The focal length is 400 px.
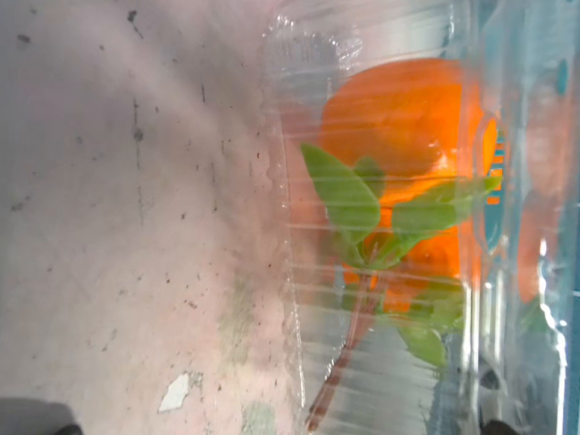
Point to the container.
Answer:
(380, 411)

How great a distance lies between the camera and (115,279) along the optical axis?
0.100 meters

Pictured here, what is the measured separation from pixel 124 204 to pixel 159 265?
21mm

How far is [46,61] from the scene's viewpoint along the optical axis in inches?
3.14

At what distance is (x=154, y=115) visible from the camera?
0.341 feet

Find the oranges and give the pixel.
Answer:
[401,126]

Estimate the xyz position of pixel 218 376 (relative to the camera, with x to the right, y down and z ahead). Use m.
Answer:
(-0.025, 0.051, 0.142)

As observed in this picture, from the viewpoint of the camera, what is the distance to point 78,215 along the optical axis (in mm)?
90

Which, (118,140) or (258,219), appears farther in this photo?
(258,219)

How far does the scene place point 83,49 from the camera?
0.281 ft

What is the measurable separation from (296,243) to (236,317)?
38mm

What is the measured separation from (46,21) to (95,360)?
0.235 feet

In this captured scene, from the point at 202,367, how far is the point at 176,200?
0.053 m

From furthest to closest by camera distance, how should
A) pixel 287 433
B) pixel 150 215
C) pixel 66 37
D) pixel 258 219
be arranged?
pixel 287 433 > pixel 258 219 > pixel 150 215 > pixel 66 37

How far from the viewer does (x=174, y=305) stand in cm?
11.9

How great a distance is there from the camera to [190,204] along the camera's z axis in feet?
0.391

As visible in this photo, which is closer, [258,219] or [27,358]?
[27,358]

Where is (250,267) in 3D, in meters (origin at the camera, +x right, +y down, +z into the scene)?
(-0.015, 0.017, 0.149)

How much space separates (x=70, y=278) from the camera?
0.296ft
